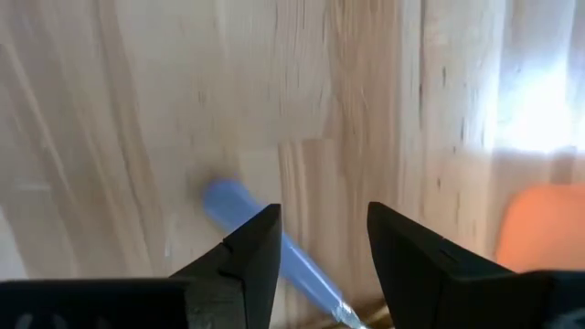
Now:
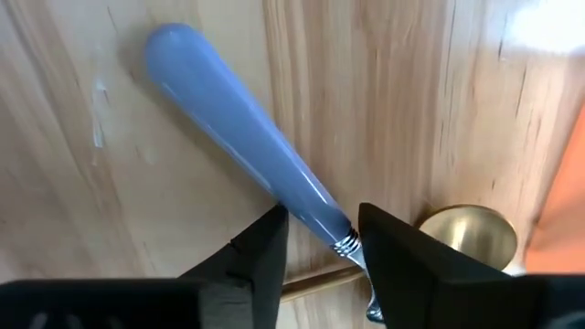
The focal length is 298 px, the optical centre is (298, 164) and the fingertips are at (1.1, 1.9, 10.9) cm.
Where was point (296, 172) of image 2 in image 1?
[299, 259]
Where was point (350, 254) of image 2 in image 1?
[345, 320]
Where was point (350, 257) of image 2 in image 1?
[345, 322]
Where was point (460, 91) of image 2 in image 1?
[413, 210]
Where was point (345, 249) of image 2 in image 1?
[340, 316]
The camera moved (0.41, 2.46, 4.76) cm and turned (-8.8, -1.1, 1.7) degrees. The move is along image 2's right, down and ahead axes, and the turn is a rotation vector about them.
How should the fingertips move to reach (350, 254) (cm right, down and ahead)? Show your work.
In image 1: (345, 320)
Lens distortion: too large to triangulate
Depth ~ 11.1 cm
Right of the camera = (x - centre x) * depth / focal length = (350 - 298) * 11.1 / 298 = 1.9 cm
Down from the camera = (y - centre y) * depth / focal length = (254 - 164) * 11.1 / 298 = 3.4 cm
Offset = (right, down, depth) - fingertips = (1.9, 3.4, 11.1) - (1.1, 1.9, 10.9) = (0.8, 1.5, 0.2) cm
Would closing now pinch that exact spot? maybe
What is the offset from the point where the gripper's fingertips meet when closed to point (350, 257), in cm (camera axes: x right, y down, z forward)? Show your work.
In image 1: (345, 322)
Lens distortion: too large to triangulate
Depth ~ 11.2 cm
Right of the camera = (x - centre x) * depth / focal length = (350 - 298) * 11.2 / 298 = 2.0 cm
Down from the camera = (y - centre y) * depth / focal length = (257 - 164) * 11.2 / 298 = 3.5 cm
Offset = (right, down, depth) - fingertips = (2.0, 3.5, 11.2) - (1.1, 1.9, 10.9) = (0.9, 1.6, 0.3) cm
Would closing now pinch that exact spot? maybe
